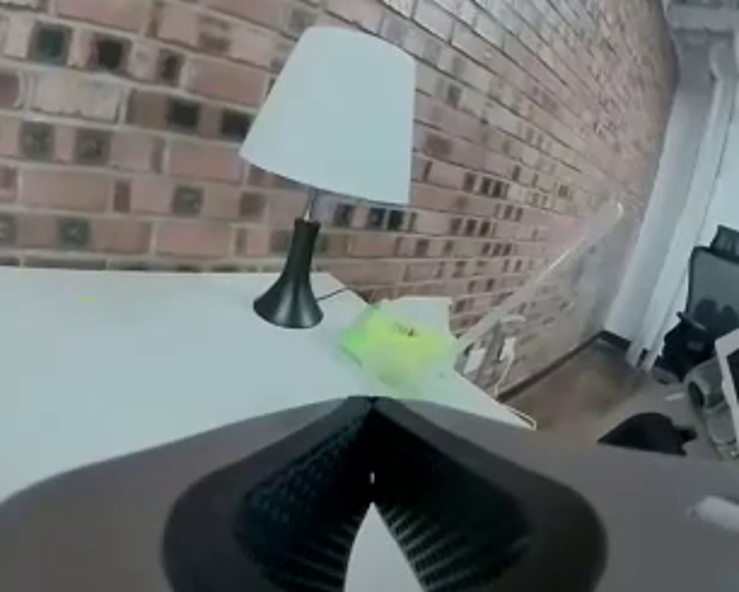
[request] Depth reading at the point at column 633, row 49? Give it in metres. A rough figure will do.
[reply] Approx. 1.3 meters.
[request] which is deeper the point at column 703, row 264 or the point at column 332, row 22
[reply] The point at column 703, row 264.
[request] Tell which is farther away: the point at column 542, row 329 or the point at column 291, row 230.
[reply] The point at column 542, row 329.
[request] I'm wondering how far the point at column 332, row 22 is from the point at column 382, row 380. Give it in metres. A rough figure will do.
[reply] Approx. 0.5 meters.
